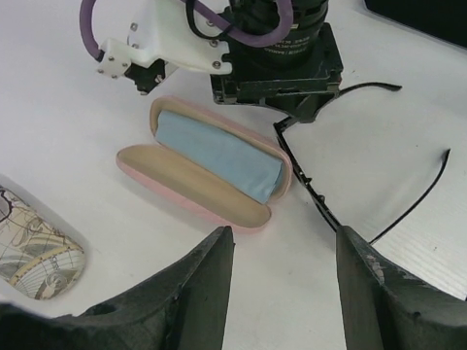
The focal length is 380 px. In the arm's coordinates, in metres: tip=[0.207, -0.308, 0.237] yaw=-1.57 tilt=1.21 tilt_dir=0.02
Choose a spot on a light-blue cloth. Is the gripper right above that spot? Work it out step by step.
Light-blue cloth: at (255, 172)
Spot straight below the gripper: (299, 281)
Offset right in the picture ≈ -0.039 m
Offset up in the picture ≈ 0.101 m
Picture right, in the arm's axes = (cos(yaw), sin(yaw)) = (cos(-1.57), sin(-1.57)) = (0.001, -1.000)
Picture up, in the arm's axes = (-sin(yaw), cos(yaw)) = (1.000, 0.001)
Move = offset right × picture right + offset up × picture up = -0.039 × (0.001, -1.000) + 0.101 × (1.000, 0.001) = (0.101, 0.039) m
Target = tip + move = (0.207, -0.308) + (0.101, 0.039) = (0.308, -0.269) m
Distance to move = √(0.101² + 0.039²) = 0.108 m
Lined up (within 0.02 m)? 0.108 ≥ 0.02, so no
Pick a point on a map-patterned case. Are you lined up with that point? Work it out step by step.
Map-patterned case: at (31, 255)
Spot straight below the gripper: (299, 281)
Offset right in the picture ≈ -0.241 m
Offset up in the picture ≈ 0.021 m
Picture right, in the arm's axes = (cos(yaw), sin(yaw)) = (cos(-1.57), sin(-1.57)) = (0.001, -1.000)
Picture up, in the arm's axes = (-sin(yaw), cos(yaw)) = (1.000, 0.001)
Move = offset right × picture right + offset up × picture up = -0.241 × (0.001, -1.000) + 0.021 × (1.000, 0.001) = (0.021, 0.241) m
Target = tip + move = (0.207, -0.308) + (0.021, 0.241) = (0.228, -0.067) m
Distance to move = √(0.021² + 0.241²) = 0.242 m
Lined up (within 0.02 m)? 0.242 ≥ 0.02, so no
